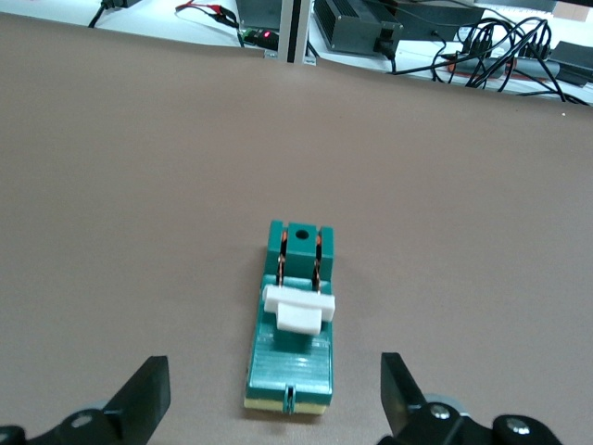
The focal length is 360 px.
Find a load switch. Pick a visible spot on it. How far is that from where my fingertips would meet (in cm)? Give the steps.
Where the fingertips would meet: pixel (276, 362), depth ≈ 16.4 cm
Load switch: pixel (289, 356), depth ≈ 18.3 cm
Ahead = object depth − fingertip depth = 18.3 − 16.4 = 1.9 cm
Right of the fingertips ≈ 0.5 cm
Down from the fingertips ≈ 0.4 cm
Straight-line distance = √(ahead² + right² + down²) = √(1.9² + 0.5² + 0.4²) = 2.0 cm
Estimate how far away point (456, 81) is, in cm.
60.0
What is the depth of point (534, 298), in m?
0.273
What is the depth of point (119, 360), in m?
0.199
